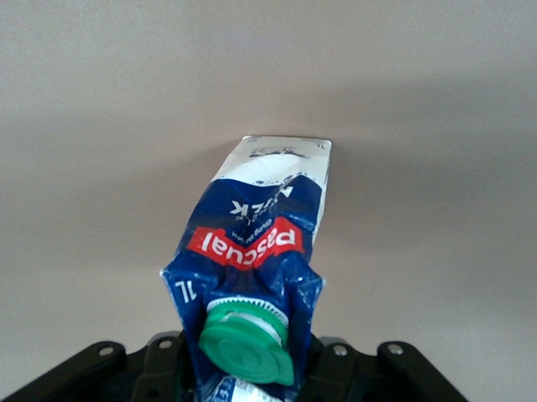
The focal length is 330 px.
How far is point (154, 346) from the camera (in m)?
0.117
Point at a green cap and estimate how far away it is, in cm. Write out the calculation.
Location: (243, 339)
Endpoints: (204, 327), (288, 355)
Span in the image = sqrt((288 - 204)^2 + (355 - 327)^2) = 89 px
True span ≈ 3.0 cm
Distance from the camera = focal length * true span / span in the image = 330 * 3.0 / 89 = 11.1 cm
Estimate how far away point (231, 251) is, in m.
0.129
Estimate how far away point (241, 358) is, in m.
0.111
